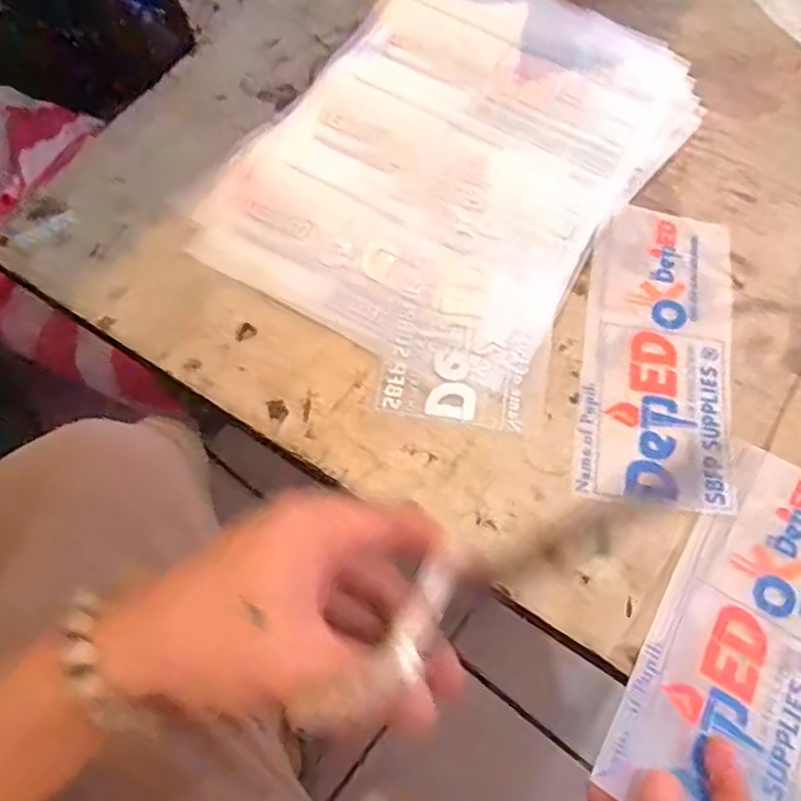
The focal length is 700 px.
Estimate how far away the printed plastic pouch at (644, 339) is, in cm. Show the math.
Edge pixels: (677, 216), (677, 508)
Actual size: about 20.4 cm
Apparent size = 508 - 216 = 292 px
Distance from the camera = focal length * actual size / apparent size = 700 * 20.4 / 292 = 48.9 cm
